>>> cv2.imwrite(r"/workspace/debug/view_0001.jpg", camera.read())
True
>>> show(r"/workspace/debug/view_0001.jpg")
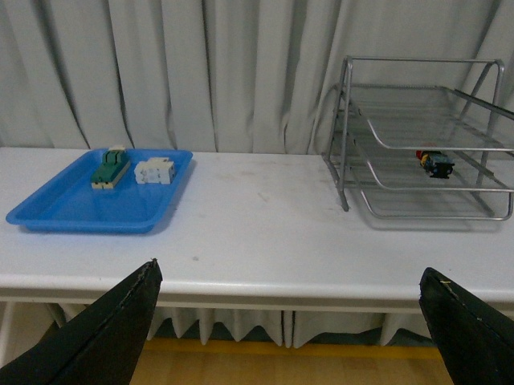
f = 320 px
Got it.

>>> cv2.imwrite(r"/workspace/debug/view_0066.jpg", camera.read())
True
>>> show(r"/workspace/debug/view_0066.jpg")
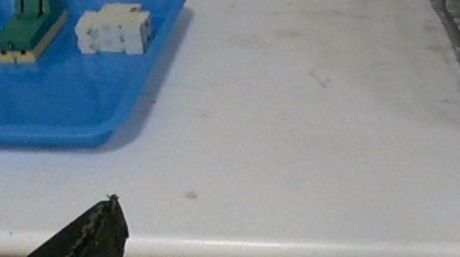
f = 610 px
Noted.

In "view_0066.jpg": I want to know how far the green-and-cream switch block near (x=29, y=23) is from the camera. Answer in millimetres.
694 mm
